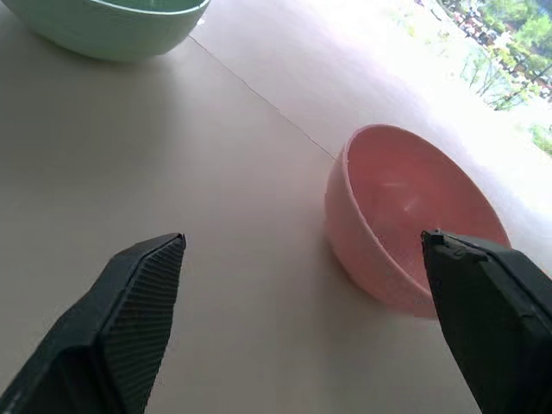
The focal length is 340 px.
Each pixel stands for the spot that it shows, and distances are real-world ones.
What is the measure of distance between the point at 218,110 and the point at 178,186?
84 millimetres

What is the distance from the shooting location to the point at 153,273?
0.257ft

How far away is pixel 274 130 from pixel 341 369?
0.591 ft

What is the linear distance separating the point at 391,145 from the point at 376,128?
0.027 metres

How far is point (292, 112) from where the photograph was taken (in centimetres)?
30.3

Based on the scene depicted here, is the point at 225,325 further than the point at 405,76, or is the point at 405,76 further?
the point at 405,76

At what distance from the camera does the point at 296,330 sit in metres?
0.188

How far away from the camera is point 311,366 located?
18.1cm

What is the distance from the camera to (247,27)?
35.2 centimetres

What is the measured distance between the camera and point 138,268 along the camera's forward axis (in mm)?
72

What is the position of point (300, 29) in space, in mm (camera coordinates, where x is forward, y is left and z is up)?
(407, -36, 212)

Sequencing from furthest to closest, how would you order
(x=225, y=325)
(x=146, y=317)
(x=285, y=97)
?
(x=285, y=97) > (x=225, y=325) > (x=146, y=317)

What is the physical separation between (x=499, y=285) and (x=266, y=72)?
0.297 meters

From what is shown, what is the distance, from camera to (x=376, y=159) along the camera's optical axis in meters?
0.255

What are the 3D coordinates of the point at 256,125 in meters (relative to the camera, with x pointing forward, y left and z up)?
(0.271, 0.011, 0.064)

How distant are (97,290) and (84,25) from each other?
0.554 feet

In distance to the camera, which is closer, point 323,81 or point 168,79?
point 168,79

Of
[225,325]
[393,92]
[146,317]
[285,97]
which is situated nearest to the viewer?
[146,317]

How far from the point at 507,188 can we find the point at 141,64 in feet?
1.424

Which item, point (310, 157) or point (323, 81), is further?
point (323, 81)

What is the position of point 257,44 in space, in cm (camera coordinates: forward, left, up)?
(34.2, 1.3, 16.3)

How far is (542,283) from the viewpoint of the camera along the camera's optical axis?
2.52 inches

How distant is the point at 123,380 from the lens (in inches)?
2.47
